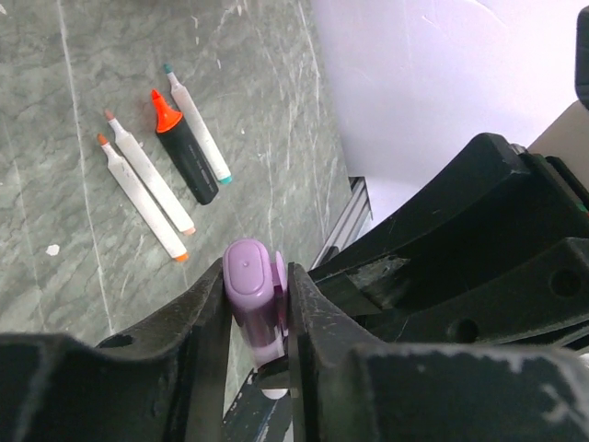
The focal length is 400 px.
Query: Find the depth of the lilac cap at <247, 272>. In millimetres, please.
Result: Somewhere near 118 mm.
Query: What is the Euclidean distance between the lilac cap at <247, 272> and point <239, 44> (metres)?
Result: The distance is about 0.340 m.
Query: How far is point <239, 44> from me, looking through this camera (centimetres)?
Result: Approximately 39.5 cm.
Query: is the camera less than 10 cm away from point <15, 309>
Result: nope
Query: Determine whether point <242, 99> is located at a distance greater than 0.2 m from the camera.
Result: yep
